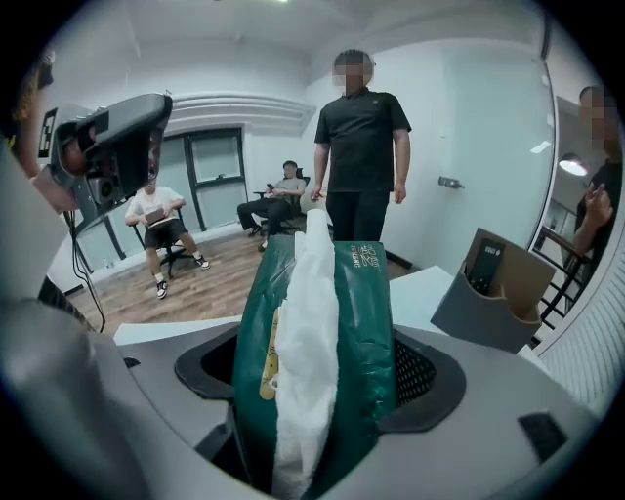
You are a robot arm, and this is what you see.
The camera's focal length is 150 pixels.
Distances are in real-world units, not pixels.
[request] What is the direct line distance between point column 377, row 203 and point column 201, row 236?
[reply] approx. 2.60m
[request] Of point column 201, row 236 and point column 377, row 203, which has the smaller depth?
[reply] point column 377, row 203
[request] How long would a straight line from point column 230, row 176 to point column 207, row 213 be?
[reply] approx. 0.77m
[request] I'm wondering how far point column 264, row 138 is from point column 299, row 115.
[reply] approx. 0.78m
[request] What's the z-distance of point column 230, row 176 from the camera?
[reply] approx. 2.24m
